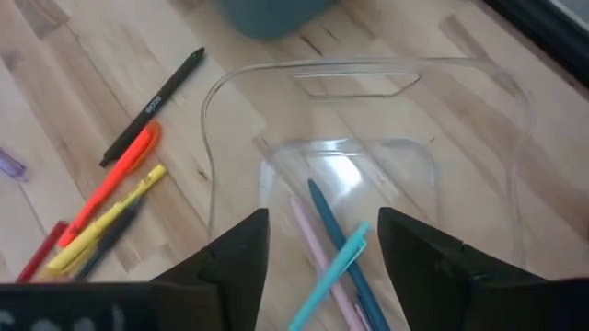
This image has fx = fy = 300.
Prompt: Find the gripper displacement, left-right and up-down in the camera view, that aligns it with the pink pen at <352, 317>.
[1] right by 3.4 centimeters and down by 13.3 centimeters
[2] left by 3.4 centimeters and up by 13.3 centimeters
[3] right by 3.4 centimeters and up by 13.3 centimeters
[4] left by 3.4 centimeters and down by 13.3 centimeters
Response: 1

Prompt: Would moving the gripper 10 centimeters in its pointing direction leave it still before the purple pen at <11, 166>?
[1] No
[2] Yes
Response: 2

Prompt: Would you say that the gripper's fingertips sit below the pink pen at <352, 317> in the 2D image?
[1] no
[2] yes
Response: 1

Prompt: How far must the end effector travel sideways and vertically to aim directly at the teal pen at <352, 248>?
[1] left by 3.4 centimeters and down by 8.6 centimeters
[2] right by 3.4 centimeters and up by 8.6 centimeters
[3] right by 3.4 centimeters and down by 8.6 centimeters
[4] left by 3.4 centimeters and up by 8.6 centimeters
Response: 3

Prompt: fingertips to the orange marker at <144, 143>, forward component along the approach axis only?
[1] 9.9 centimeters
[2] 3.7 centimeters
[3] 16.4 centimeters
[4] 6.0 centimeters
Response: 3

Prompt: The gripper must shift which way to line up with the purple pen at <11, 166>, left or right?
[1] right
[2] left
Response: 2

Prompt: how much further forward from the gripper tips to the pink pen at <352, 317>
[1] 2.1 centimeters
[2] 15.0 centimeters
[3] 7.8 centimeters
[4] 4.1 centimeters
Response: 3

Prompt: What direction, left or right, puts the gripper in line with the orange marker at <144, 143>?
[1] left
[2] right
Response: 1

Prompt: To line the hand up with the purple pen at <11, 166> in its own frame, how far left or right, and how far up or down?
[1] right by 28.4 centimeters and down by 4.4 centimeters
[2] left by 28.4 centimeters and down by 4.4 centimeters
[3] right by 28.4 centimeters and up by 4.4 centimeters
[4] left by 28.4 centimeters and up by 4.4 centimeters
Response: 2

